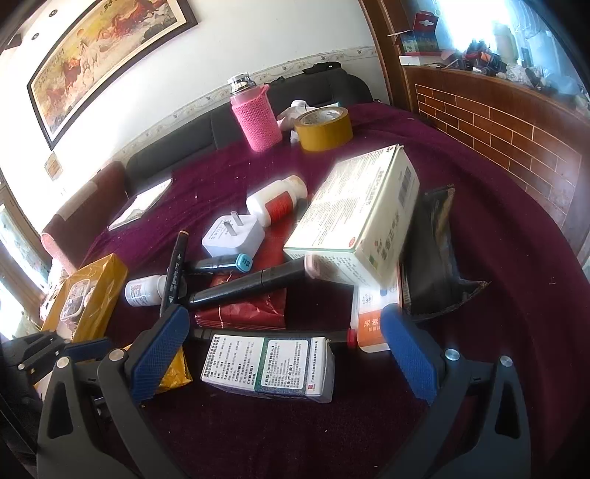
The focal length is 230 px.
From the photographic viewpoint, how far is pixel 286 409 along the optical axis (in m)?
0.116

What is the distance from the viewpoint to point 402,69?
86.9cm

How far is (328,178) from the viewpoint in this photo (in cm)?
18.8

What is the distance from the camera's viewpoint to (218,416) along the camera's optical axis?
0.121 metres

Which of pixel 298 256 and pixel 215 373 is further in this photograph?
pixel 298 256

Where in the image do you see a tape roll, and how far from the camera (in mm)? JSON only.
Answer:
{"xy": [323, 129], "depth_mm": 346}

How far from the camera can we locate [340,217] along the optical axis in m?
0.139

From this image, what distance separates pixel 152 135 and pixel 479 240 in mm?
1935

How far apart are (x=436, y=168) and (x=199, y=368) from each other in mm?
332

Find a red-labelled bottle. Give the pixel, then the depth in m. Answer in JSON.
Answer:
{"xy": [277, 201], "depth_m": 0.203}

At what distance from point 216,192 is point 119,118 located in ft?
5.748

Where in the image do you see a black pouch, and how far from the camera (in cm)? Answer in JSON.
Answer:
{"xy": [431, 258], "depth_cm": 12.3}

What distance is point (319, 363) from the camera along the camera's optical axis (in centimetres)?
10.3

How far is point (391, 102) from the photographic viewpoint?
120.2 cm

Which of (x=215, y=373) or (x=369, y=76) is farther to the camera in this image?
(x=369, y=76)

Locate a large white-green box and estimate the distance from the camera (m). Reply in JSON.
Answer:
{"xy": [354, 221], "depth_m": 0.126}

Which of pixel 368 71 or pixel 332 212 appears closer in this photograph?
pixel 332 212

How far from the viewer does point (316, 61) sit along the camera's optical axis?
1.198 meters

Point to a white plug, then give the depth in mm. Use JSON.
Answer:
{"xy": [234, 236], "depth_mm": 185}

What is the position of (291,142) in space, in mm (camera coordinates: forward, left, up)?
(437, -15, 205)

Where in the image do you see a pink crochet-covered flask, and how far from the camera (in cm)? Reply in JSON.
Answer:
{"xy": [256, 118], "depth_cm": 41.6}

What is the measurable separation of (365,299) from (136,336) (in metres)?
0.237

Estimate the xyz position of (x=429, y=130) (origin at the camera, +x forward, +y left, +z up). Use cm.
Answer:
(29.7, -24.8, 19.3)
